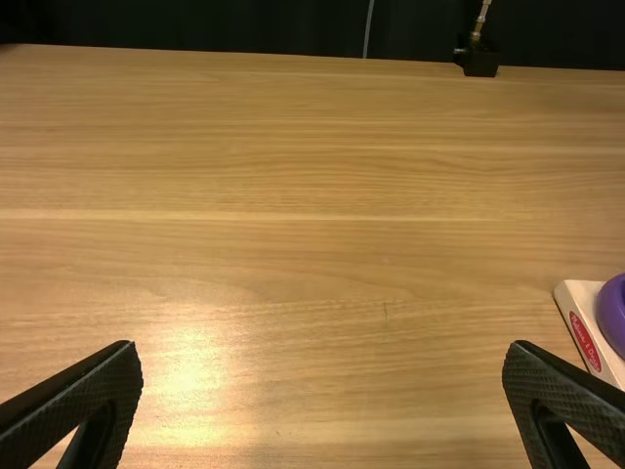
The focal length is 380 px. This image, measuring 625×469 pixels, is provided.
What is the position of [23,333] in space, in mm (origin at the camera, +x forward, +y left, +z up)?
(223, 172, -60)

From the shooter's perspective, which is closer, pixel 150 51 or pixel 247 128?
pixel 247 128

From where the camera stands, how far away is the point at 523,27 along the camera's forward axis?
0.566m

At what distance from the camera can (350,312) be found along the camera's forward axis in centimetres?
24.8

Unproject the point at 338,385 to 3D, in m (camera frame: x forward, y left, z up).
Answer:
(0.212, -0.012, -0.085)

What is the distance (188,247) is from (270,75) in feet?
1.043

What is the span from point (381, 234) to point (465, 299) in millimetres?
79

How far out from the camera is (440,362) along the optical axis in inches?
8.86

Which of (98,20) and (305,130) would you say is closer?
(305,130)

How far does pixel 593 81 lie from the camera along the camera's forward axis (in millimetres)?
563

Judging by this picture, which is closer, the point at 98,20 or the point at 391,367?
the point at 391,367

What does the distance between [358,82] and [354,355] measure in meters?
0.393

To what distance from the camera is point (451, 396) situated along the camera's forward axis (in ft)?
0.693

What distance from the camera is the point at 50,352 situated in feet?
0.707

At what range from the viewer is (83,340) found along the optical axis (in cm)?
22.2

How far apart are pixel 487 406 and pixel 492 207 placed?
0.182 m

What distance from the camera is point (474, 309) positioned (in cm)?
25.5
